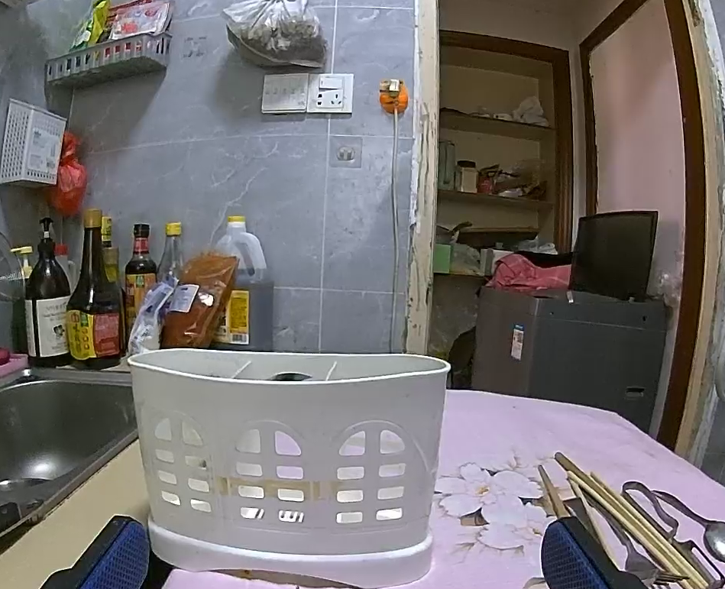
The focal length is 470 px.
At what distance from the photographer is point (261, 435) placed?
0.747 feet

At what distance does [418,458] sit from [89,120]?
101.5 centimetres

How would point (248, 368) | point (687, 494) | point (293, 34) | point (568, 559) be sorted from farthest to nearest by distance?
point (293, 34) > point (687, 494) > point (248, 368) > point (568, 559)

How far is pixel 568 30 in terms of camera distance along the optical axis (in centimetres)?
196.3

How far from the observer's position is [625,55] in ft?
4.925

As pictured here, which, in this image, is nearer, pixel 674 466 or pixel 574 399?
pixel 674 466

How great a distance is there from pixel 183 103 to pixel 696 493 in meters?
1.038

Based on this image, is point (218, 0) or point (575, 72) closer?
point (218, 0)

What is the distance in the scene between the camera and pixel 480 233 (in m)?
2.133

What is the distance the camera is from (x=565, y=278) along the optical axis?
177.6 cm

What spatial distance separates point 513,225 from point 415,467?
2.100m

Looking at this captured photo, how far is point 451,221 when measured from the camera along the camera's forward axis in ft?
7.138

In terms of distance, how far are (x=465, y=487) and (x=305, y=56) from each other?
791 millimetres

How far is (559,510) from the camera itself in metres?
0.329

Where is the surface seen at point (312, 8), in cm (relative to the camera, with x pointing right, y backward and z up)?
(-9.3, -84.4, 60.6)

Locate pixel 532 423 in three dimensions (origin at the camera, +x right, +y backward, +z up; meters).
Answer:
(0.211, -0.533, -0.151)

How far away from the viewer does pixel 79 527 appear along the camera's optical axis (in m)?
0.252

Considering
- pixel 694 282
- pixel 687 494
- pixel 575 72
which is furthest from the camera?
pixel 575 72

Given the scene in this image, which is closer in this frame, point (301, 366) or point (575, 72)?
point (301, 366)

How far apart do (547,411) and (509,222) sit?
67.93 inches

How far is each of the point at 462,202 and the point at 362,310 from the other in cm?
144.6

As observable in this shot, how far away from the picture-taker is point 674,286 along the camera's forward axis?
1209 mm

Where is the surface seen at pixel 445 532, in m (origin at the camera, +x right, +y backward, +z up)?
(0.061, -0.296, -0.165)
